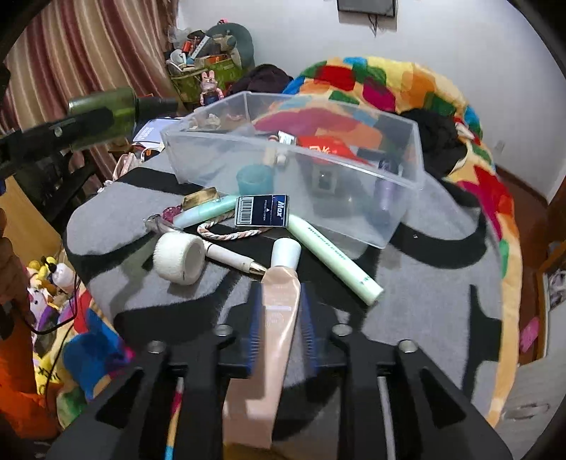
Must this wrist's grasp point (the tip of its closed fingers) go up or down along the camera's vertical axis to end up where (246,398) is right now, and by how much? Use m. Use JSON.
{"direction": "down", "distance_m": 0.047}

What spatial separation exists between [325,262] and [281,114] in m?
0.237

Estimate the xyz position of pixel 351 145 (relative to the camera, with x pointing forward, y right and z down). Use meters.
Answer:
(0.271, 0.101, -0.122)

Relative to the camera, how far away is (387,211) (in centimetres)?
14.5

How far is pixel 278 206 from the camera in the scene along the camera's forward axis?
18.0 cm

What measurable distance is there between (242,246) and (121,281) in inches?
4.78

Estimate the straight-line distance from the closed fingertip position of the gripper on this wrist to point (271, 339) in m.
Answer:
0.031

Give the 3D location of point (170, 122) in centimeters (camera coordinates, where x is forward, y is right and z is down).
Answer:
(79.8, -48.0, -49.9)

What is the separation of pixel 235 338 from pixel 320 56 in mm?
1876

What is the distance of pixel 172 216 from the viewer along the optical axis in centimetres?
20.6

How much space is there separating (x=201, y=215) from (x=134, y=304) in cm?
10.2

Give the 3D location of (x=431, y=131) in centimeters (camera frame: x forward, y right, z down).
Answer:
(48.8, 46.7, -31.6)

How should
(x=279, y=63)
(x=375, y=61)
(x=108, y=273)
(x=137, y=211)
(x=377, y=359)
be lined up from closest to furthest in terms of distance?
(x=377, y=359) < (x=108, y=273) < (x=137, y=211) < (x=375, y=61) < (x=279, y=63)

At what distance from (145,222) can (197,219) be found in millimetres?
61

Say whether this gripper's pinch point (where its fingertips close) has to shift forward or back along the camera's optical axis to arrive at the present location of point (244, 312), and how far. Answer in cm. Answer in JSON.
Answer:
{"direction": "back", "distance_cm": 3.5}

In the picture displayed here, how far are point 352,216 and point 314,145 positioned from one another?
0.109 m

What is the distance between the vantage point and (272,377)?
0.300 feet

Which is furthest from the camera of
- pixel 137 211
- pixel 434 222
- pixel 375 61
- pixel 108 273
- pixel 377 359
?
pixel 375 61

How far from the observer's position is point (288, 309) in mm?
107

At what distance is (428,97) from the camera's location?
0.552 meters

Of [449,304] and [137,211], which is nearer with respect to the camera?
[449,304]

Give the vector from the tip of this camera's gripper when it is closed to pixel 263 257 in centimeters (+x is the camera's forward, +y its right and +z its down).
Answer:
(4.6, -1.3, -1.9)

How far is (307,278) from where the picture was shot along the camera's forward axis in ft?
0.524

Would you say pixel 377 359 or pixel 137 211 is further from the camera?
pixel 137 211

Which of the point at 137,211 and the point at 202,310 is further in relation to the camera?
the point at 137,211

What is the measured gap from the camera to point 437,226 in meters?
0.186

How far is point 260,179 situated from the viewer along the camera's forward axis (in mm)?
189
